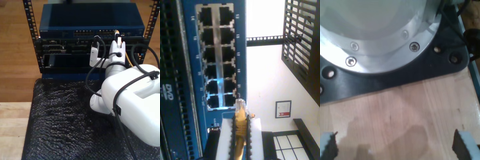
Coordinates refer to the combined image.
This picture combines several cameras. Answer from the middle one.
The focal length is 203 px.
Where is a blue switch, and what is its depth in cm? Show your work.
Pixel: (190, 49)
Opposite edges: (192, 75), (246, 68)
Size in the image = sqrt((246 - 192)^2 + (75 - 68)^2) = 54 px
True size ≈ 4.4 cm
Distance from the camera = focal length * true size / size in the image = 203 * 4.4 / 54 = 16.5 cm
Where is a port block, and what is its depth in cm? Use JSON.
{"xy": [218, 56], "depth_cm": 16.0}
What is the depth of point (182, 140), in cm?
17.8
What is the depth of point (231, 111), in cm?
18.4
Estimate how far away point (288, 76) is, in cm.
471.4
